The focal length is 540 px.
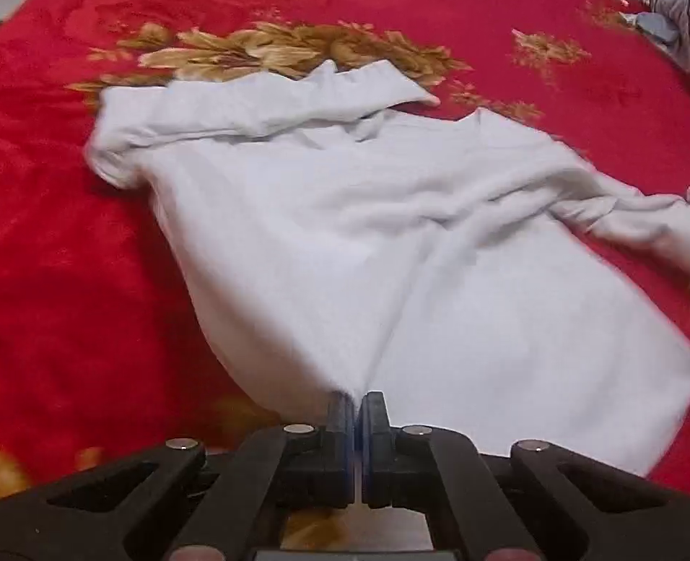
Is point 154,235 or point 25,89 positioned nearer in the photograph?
point 154,235

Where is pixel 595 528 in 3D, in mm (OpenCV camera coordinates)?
(34, 34, 63)

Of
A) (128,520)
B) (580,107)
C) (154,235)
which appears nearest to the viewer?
(128,520)

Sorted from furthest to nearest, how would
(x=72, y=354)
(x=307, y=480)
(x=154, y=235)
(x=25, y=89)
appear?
(x=25, y=89) > (x=154, y=235) > (x=72, y=354) > (x=307, y=480)

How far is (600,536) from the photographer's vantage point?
61 mm

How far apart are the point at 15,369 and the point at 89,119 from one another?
0.24m

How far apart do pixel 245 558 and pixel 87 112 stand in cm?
46.9

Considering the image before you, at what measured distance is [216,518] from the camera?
2.75 inches

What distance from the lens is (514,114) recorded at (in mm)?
509

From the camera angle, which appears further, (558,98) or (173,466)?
(558,98)

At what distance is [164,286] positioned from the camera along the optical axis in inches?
13.40

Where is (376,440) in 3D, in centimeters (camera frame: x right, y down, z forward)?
(0.6, 3.3, 10.9)

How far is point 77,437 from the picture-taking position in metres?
0.28

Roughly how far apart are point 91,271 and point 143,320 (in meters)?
0.06

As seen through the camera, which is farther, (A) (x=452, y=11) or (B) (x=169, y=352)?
(A) (x=452, y=11)

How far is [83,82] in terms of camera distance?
1.493 feet

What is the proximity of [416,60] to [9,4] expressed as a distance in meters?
1.75

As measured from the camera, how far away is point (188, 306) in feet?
1.10

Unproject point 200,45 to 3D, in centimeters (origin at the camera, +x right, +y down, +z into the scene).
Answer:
(-15.4, -24.7, 51.4)

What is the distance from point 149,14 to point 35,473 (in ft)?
1.68

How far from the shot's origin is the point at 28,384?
286 millimetres

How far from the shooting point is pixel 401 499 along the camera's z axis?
9.9cm
